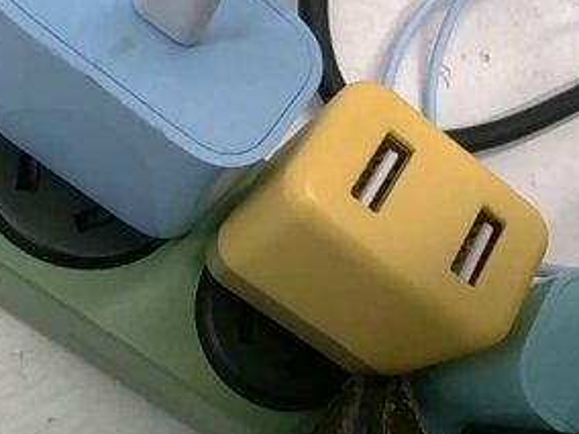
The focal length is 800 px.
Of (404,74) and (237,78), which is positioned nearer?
(237,78)

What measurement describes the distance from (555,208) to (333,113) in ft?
0.408

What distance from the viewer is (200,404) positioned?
14.7cm

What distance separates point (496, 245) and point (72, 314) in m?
0.074

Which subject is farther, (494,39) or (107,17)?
(494,39)

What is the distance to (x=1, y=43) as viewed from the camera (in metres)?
0.113

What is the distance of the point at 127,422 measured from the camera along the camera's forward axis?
167 millimetres

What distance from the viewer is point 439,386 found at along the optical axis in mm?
135

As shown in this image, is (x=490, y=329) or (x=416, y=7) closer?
(x=490, y=329)

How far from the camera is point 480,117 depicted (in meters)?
0.214

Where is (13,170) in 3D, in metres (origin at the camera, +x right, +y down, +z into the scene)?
(-0.045, -0.008, 0.141)

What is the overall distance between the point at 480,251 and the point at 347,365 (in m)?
0.036

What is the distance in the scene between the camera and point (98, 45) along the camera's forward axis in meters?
0.107

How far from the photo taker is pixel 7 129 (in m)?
0.134

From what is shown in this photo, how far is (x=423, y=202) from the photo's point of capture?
112 mm

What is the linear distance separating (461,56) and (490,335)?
12.4 cm

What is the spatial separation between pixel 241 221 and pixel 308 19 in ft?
0.275

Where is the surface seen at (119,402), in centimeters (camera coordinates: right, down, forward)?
(-3.4, 3.8, 16.8)

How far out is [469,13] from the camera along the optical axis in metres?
0.221

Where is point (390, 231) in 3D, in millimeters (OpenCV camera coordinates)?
(14, 2, 110)

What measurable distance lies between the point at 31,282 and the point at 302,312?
0.156 feet
